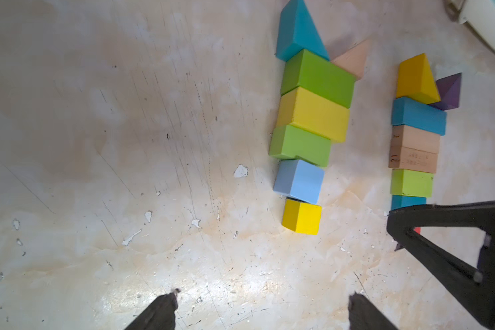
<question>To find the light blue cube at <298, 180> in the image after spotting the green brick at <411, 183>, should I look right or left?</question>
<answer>left</answer>
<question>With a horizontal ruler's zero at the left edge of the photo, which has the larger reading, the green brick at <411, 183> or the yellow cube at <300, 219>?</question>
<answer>the green brick</answer>
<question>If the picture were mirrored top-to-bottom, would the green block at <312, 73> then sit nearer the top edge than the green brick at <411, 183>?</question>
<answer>no</answer>
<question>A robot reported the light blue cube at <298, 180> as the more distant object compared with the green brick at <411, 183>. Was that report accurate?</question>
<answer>no</answer>
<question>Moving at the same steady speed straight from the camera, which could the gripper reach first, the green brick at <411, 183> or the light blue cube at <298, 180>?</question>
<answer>the light blue cube</answer>
